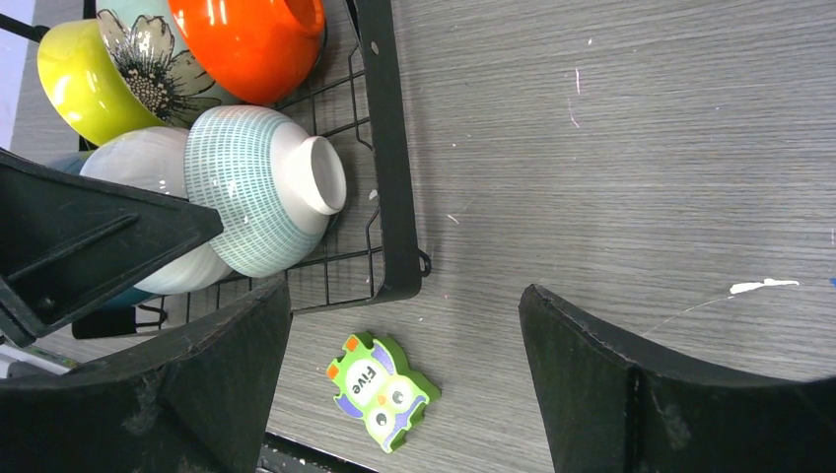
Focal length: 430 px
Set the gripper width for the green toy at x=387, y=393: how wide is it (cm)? It's about 6.5 cm across.
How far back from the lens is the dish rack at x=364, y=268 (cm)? The depth is 31.0 cm.
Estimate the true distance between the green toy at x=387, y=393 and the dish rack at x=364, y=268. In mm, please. About 89 mm, straight-line.
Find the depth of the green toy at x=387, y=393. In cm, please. The camera is 27.1 cm from the green toy at x=387, y=393.
